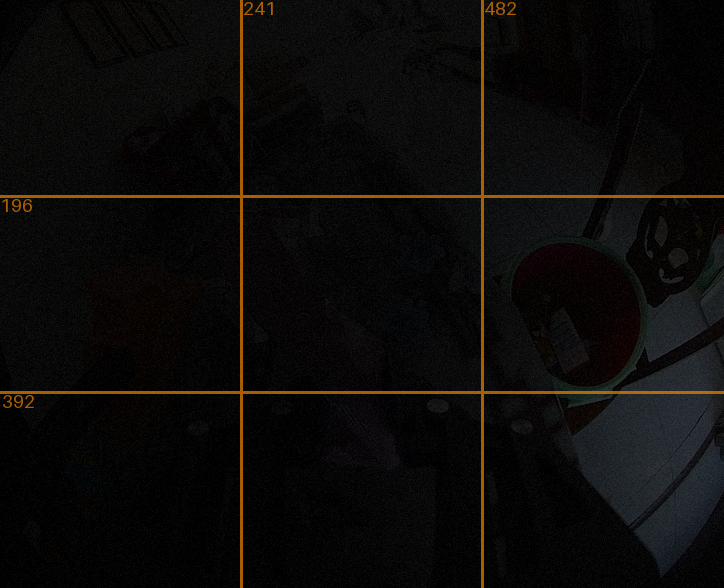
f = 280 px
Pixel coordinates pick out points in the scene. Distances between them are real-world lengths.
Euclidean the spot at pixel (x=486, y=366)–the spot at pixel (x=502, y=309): 6 centimeters
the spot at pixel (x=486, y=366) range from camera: 24 centimeters
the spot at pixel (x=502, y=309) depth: 26 centimeters
